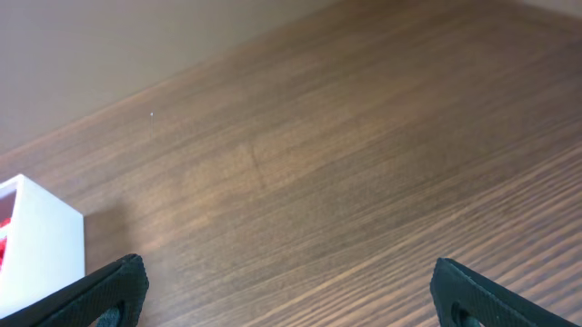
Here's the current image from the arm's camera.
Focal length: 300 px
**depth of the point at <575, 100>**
It's 321mm away.

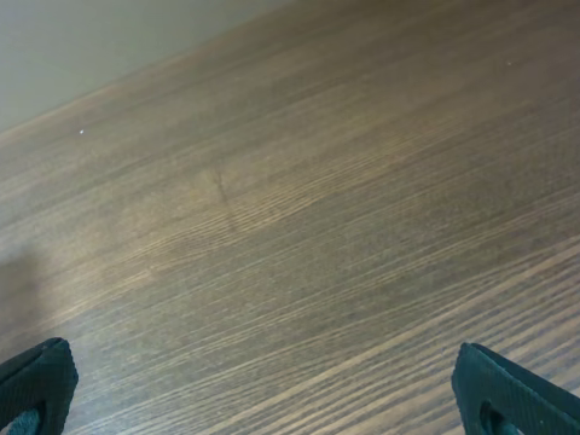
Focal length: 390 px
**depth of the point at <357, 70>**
It's 425mm away.

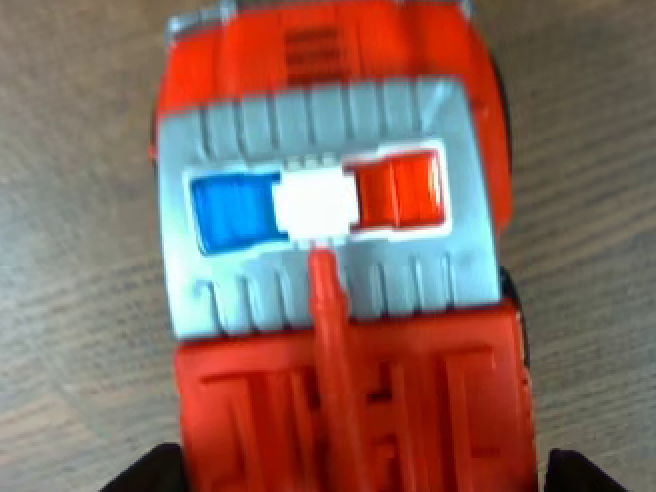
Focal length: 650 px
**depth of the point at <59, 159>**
It's 148mm away.

